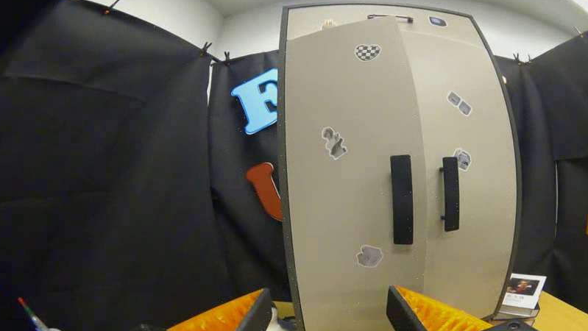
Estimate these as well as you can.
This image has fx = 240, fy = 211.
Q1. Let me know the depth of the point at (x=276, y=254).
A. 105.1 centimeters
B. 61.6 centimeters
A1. A.

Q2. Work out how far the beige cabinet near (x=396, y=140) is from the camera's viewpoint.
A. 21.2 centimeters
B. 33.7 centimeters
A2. B.

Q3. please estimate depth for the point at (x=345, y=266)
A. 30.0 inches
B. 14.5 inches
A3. B.

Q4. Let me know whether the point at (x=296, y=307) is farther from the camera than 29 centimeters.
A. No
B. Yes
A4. B.

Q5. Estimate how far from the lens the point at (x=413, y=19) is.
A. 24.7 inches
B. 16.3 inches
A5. B.

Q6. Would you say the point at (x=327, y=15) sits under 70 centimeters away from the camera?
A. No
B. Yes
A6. B.

